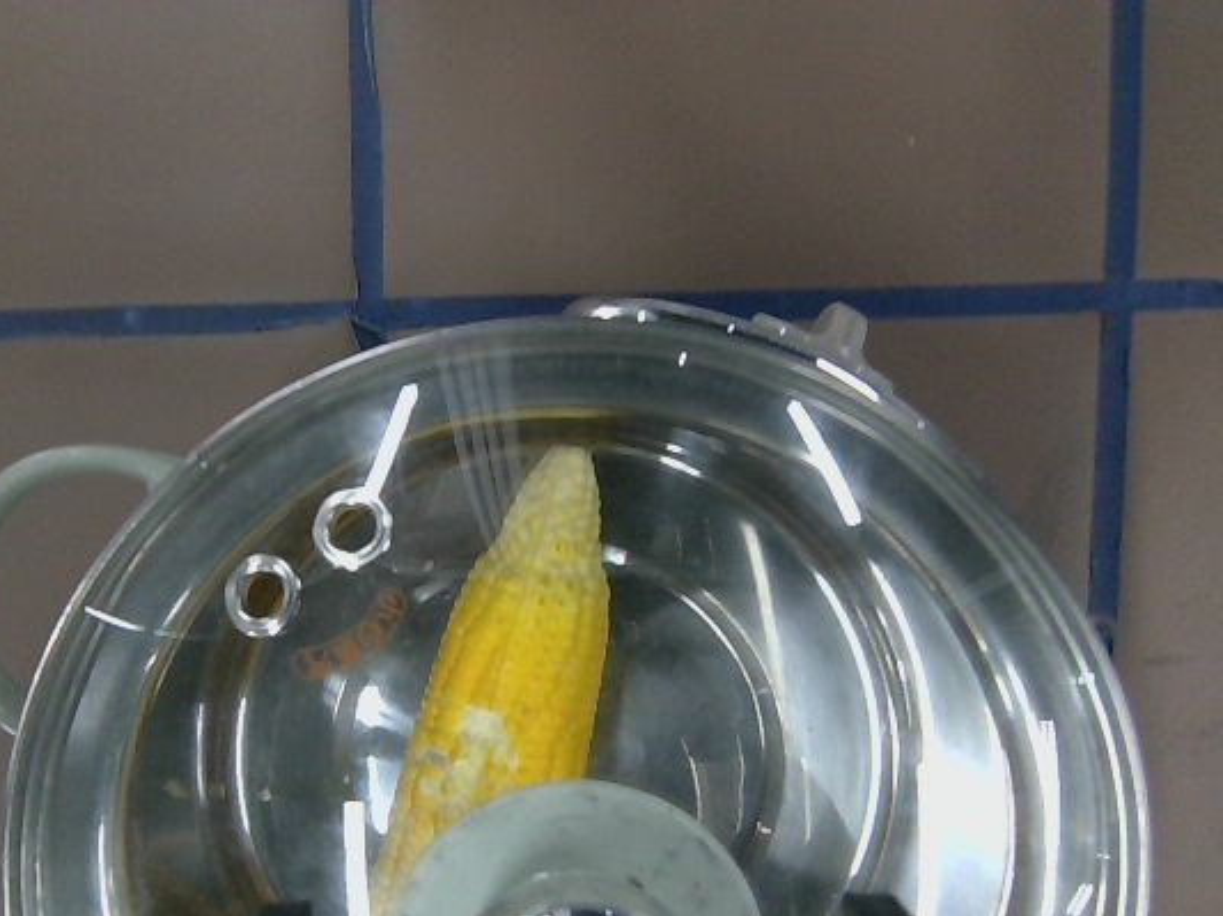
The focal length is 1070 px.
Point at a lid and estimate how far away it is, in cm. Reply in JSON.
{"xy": [852, 676], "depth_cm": 29.5}
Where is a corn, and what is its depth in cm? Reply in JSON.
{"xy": [505, 717], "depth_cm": 26.5}
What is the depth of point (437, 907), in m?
0.193
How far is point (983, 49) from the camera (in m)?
0.335
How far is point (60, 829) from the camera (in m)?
0.234
